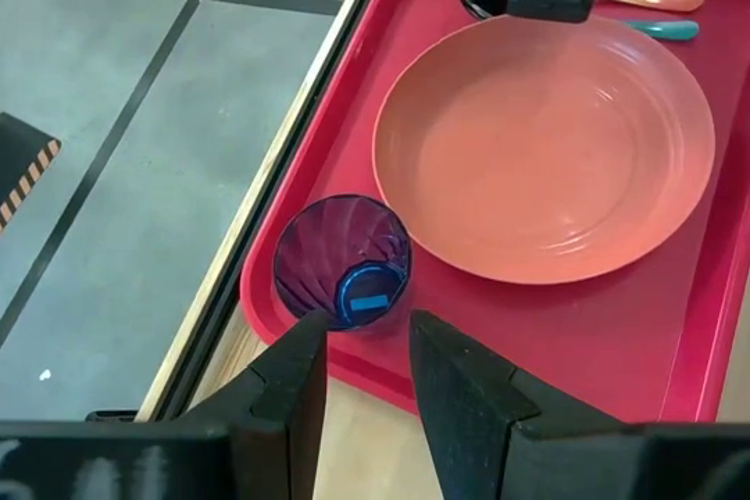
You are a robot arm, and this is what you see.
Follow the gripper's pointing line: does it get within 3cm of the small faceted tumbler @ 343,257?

nope

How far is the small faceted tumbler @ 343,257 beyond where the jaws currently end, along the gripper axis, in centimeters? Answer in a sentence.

Looking down the gripper's axis, the fingertips are behind the small faceted tumbler @ 343,257 by 25.1cm.

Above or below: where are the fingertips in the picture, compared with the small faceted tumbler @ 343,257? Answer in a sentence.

In the picture, the fingertips are below the small faceted tumbler @ 343,257.

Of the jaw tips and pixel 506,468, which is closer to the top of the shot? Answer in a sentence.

The jaw tips are nearer the top of the shot than pixel 506,468.

